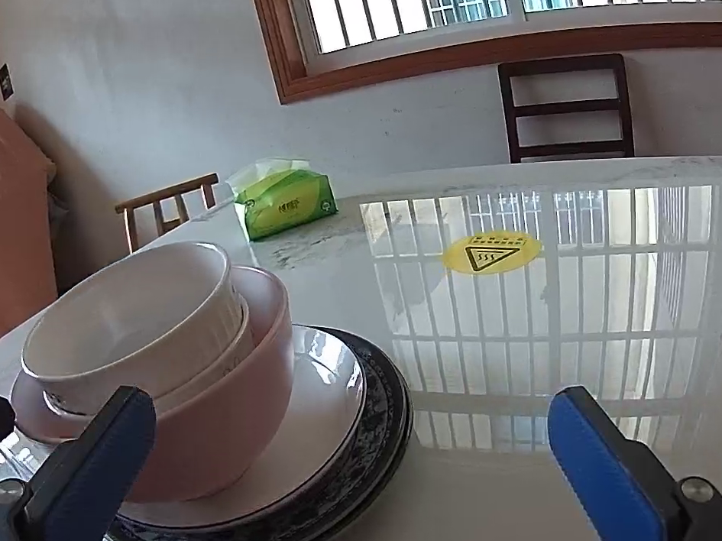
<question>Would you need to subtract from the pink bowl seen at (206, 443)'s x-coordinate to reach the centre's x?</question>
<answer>no</answer>
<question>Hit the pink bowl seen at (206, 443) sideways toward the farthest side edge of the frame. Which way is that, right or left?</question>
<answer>right</answer>
